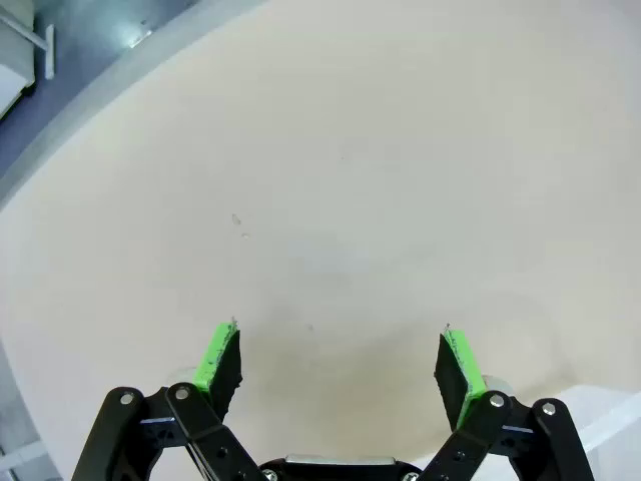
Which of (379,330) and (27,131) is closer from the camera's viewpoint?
(379,330)

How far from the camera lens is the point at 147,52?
1.268 m

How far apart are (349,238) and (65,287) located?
10.24 inches

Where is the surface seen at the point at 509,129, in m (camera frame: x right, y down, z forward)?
(0.139, -0.085, 0.232)

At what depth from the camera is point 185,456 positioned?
243mm

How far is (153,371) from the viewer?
0.835ft

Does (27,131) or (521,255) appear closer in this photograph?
(521,255)

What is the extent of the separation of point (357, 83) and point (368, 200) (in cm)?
9.2

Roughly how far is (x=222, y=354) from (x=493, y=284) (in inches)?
7.27

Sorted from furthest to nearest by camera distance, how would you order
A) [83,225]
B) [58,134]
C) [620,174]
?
[58,134]
[83,225]
[620,174]

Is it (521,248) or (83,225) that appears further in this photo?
(83,225)

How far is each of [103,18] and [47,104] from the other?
1.713 feet

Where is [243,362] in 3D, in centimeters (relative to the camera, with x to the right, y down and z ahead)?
(-5.4, 8.2, 24.4)

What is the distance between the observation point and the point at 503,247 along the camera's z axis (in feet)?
0.741

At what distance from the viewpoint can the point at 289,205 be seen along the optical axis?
9.87 inches

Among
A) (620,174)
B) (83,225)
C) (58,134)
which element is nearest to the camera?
(620,174)

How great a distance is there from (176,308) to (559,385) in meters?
0.289

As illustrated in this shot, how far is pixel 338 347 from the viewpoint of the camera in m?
0.236

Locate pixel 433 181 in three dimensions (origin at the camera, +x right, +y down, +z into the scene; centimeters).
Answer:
(7.7, -4.4, 23.8)

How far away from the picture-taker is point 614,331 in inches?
8.05

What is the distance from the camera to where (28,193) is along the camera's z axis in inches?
11.74

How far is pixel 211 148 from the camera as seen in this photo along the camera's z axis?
265mm

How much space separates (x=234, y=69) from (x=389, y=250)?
0.626 ft
